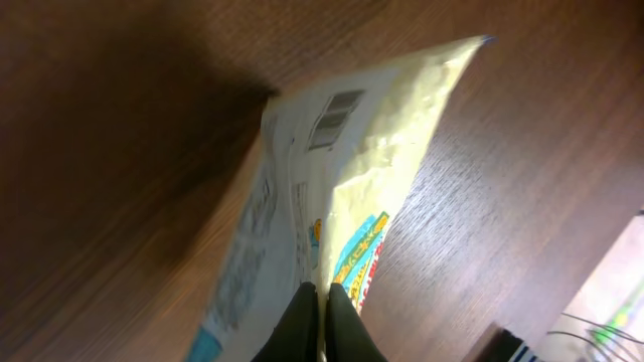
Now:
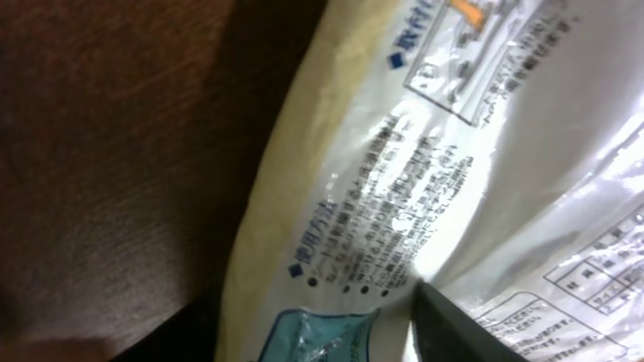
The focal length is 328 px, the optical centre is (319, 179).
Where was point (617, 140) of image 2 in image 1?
out of view
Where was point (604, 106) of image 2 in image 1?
out of view
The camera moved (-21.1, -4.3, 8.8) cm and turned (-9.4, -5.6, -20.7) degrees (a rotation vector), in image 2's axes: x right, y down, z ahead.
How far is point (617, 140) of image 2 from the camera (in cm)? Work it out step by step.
Match in image 1: out of view, so can't triangulate
Estimated depth ≈ 7.6 cm
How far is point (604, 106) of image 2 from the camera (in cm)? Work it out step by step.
Match in image 1: out of view, so can't triangulate
Estimated depth ≈ 7.3 cm
